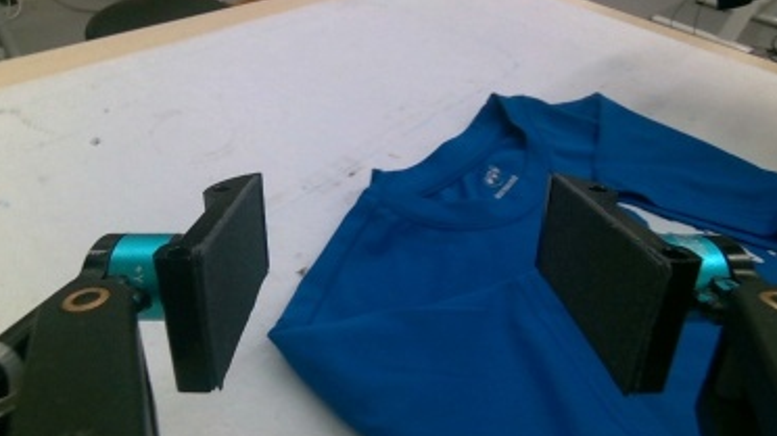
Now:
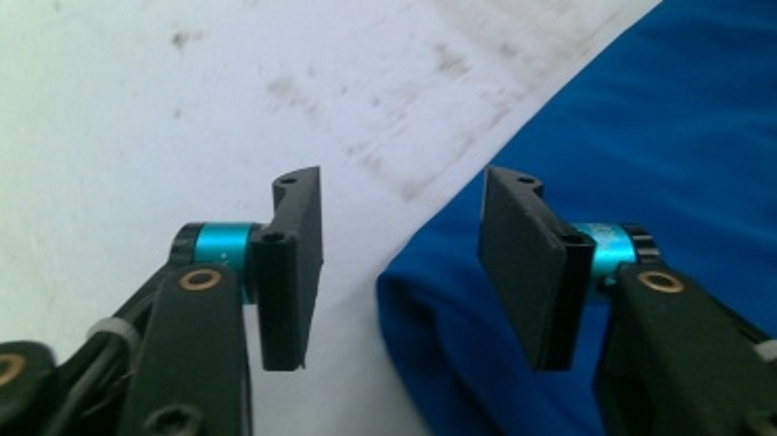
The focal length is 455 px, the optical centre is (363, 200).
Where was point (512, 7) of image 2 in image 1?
hidden
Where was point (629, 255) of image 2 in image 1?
on the gripper
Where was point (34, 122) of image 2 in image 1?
hidden
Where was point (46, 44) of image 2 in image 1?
hidden
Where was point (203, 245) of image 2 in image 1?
on the gripper
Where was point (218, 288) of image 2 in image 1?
on the gripper
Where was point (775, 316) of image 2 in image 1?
out of view
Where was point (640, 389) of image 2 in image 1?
on the gripper
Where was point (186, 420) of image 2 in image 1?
on the gripper
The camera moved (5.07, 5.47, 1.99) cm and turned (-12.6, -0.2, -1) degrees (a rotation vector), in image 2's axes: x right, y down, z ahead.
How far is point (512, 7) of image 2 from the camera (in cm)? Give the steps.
Match in image 1: hidden, so can't triangulate
Estimated depth: about 23.1 cm
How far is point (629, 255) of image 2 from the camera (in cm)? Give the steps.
Match in image 1: it moves with the camera, so can't triangulate
Estimated depth: about 8.0 cm
